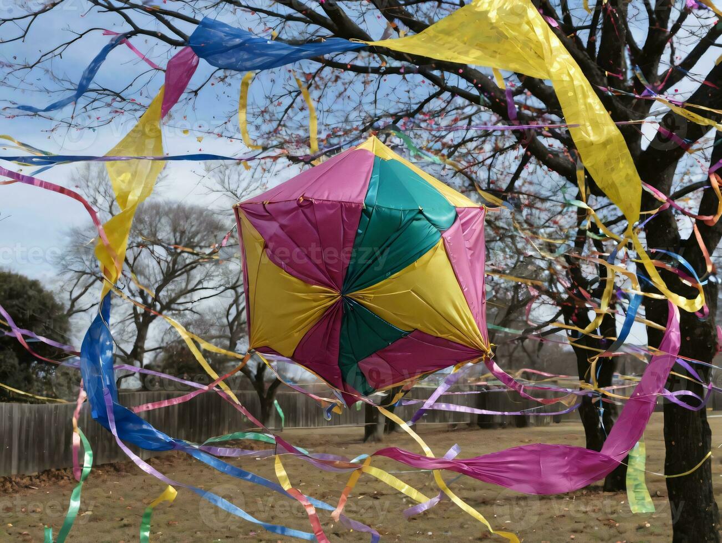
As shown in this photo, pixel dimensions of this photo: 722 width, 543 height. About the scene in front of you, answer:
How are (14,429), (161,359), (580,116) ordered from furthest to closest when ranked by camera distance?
(161,359) → (14,429) → (580,116)

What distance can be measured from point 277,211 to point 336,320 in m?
0.56

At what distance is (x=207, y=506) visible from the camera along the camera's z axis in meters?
7.34

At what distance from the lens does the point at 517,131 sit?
526cm

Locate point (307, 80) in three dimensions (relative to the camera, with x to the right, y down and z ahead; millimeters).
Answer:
(-552, -1972, 6609)

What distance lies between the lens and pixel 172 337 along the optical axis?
47.6 feet

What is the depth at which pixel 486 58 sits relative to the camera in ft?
8.21

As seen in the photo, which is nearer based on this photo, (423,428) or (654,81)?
(654,81)

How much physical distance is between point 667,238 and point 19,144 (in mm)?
4363

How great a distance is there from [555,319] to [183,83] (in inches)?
189

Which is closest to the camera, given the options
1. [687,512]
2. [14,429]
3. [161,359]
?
[687,512]

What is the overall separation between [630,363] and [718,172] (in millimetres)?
15645

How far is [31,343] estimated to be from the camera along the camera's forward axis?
11.0 meters

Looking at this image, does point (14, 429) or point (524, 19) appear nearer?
point (524, 19)

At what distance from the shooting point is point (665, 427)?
4.85 meters

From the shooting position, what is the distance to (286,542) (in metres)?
6.21

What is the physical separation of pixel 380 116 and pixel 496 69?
3749 millimetres

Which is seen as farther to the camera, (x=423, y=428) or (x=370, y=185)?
(x=423, y=428)

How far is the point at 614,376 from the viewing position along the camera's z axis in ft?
18.7

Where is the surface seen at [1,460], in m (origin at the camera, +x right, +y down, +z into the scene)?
(-4.98, 2.62, 8.86)

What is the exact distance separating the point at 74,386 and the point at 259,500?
604cm

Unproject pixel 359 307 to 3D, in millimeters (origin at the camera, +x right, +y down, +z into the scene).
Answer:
(-6, 159, 2852)

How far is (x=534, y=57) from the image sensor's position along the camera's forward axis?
254cm
